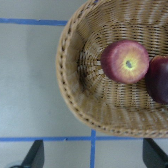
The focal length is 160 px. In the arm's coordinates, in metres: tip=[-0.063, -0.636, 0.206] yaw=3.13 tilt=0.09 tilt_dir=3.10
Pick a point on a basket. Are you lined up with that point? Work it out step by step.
Basket: pixel (72, 87)
Going straight down, the gripper lands at: (82, 113)
Offset right in the image: about -0.014 m
Offset up in the image: about 0.041 m
Image right, in the arm's axes = (cos(yaw), sin(yaw)) = (cos(3.13), sin(3.13)) = (-1.000, 0.012)
Image up, in the arm's axes = (-sin(yaw), cos(yaw)) = (-0.012, -1.000)
Move = offset right * image right + offset up * image up = -0.014 * (-1.000, 0.012) + 0.041 * (-0.012, -1.000) = (0.014, -0.041) m
Goal = tip + move = (-0.063, -0.636) + (0.014, -0.041) = (-0.049, -0.677) m
Length of the move = sqrt(0.014^2 + (-0.041)^2) = 0.043 m
Lined up (within 0.02 m)? 0.043 >= 0.02, so no
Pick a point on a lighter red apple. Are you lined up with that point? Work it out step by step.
Lighter red apple: pixel (125, 61)
Going straight down, the gripper lands at: (82, 113)
Offset right in the image: about 0.067 m
Offset up in the image: about 0.083 m
Image right, in the arm's axes = (cos(yaw), sin(yaw)) = (cos(3.13), sin(3.13)) = (-1.000, 0.012)
Image up, in the arm's axes = (-sin(yaw), cos(yaw)) = (-0.012, -1.000)
Move = offset right * image right + offset up * image up = 0.067 * (-1.000, 0.012) + 0.083 * (-0.012, -1.000) = (-0.068, -0.082) m
Goal = tip + move = (-0.063, -0.636) + (-0.068, -0.082) = (-0.131, -0.718) m
Length of the move = sqrt((-0.068)^2 + (-0.082)^2) = 0.107 m
Lined up (within 0.02 m)? 0.107 >= 0.02, so no
